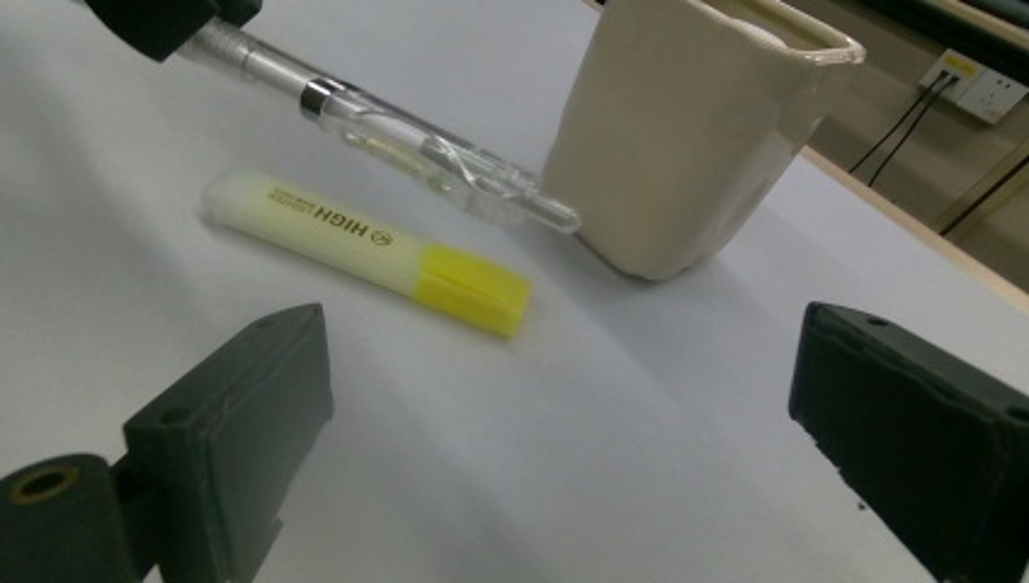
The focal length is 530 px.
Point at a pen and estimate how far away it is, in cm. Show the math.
Location: (401, 127)
Edge pixels: (372, 154), (395, 108)
Span in the image = sqrt((395 - 372)^2 + (154 - 108)^2) = 51 px
Actual span: about 1.1 cm
Distance = focal length * actual span / span in the image = 530 * 1.1 / 51 = 11.4 cm
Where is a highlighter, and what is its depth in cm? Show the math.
Location: (367, 251)
Edge pixels: (214, 185), (524, 311)
Span in the image = sqrt((524 - 214)^2 + (311 - 185)^2) = 335 px
Actual span: about 11.7 cm
Distance = focal length * actual span / span in the image = 530 * 11.7 / 335 = 18.5 cm
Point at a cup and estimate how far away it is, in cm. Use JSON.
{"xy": [690, 134], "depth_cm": 18.3}
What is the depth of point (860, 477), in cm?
7.9
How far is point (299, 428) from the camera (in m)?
0.079
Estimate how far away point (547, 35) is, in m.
0.426
